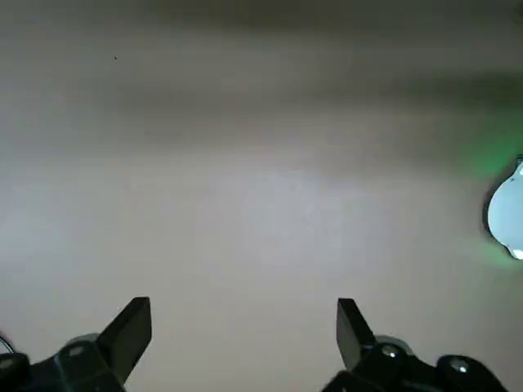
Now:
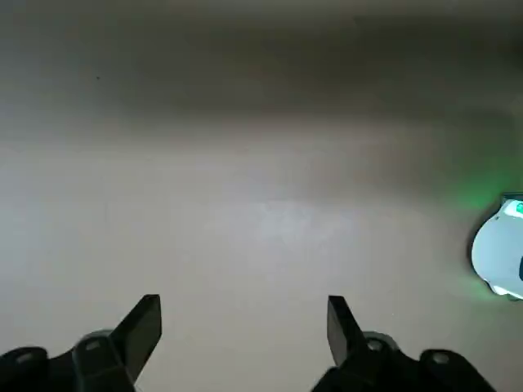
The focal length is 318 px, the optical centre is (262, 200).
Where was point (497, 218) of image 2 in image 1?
[512, 180]
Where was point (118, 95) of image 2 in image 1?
[133, 77]
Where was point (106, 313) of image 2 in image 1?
[131, 286]
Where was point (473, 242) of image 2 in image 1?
[489, 207]
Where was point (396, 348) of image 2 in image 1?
on the gripper
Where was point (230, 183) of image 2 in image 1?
[241, 156]
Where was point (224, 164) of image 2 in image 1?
[235, 138]
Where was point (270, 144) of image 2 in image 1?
[279, 117]
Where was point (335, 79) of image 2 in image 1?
[338, 51]
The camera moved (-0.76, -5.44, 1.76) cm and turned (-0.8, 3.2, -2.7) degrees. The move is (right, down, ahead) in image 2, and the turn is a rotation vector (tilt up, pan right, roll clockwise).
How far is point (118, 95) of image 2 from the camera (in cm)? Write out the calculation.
Match in image 1: (133, 77)
Lens distortion: small
With the camera's turn undone = (133, 77) rotated by (0.8, -3.2, 2.7) degrees = (117, 62)
Shift in y = 62 − 95 = -33 px
Pixels from centre = 62 − 200 = -138 px
Depth = (focal length × move down − pixels from centre × move ahead) ÷ shift = (318 × (-5.44) − (-138) × 1.76) ÷ (-33) = (-1729.92 − (-242.88)) ÷ (-33) = -1487.04 ÷ (-33) = 45.1 cm
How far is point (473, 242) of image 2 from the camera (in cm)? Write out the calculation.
Match in image 1: (489, 207)
Lens distortion: small
With the camera's turn undone = (489, 207) rotated by (0.8, -3.2, 2.7) degrees = (463, 212)
Shift in y = 212 − 242 = -30 px
Pixels from centre = 212 − 200 = 12 px
Depth = (focal length × move down − pixels from centre × move ahead) ÷ shift = (318 × (-5.44) − 12 × 1.76) ÷ (-30) = (-1729.92 − 21.12) ÷ (-30) = -1751.04 ÷ (-30) = 58.4 cm
